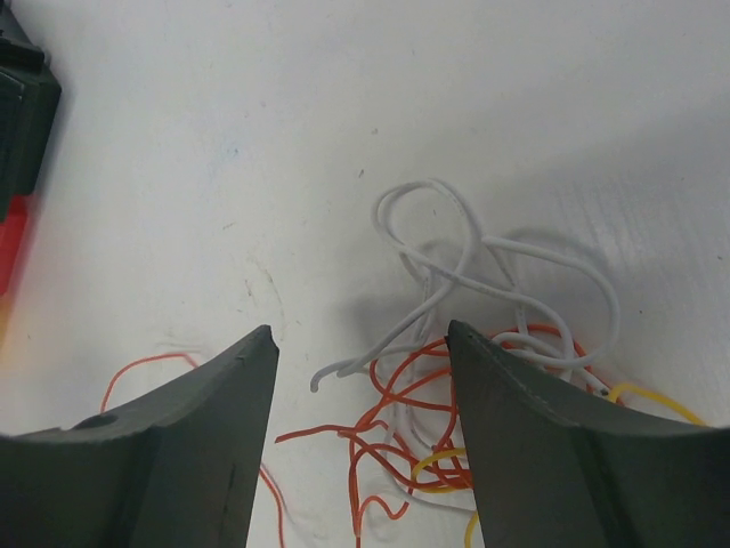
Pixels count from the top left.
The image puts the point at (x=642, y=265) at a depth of 13 cm.
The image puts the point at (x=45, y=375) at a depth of 38 cm.
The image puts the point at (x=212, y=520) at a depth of 9 cm.
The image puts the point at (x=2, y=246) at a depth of 37 cm.
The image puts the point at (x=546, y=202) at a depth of 14 cm.
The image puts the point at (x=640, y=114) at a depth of 12 cm.
